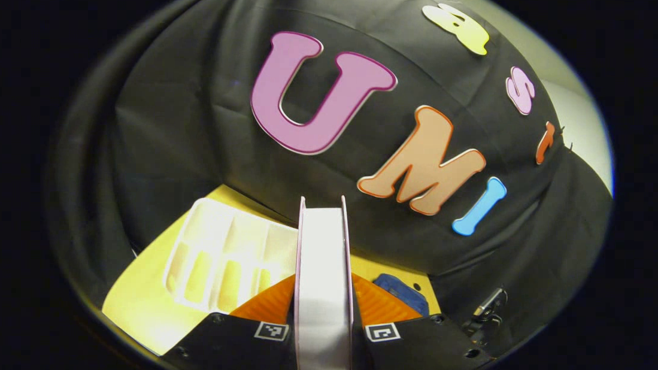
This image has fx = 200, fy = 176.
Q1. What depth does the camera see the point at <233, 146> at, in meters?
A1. 0.498 meters

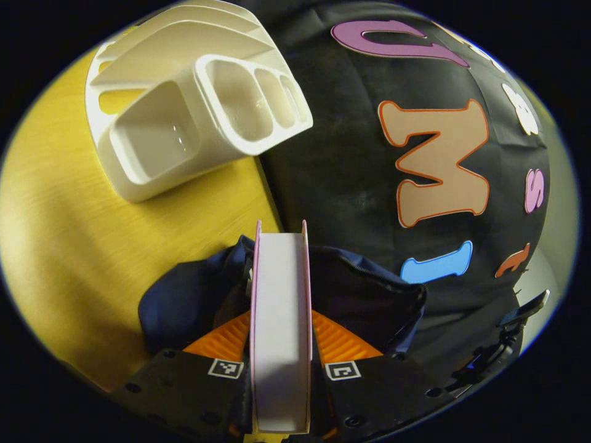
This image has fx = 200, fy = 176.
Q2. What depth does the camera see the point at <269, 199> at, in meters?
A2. 0.506 meters

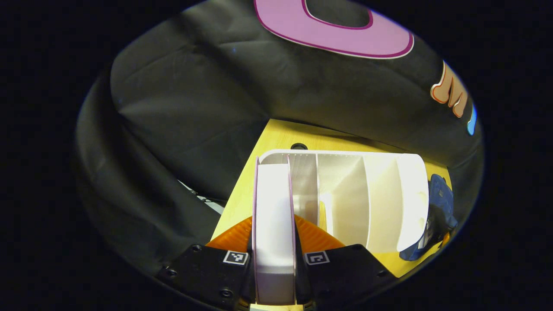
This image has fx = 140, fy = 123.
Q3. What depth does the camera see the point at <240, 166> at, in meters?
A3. 0.569 meters

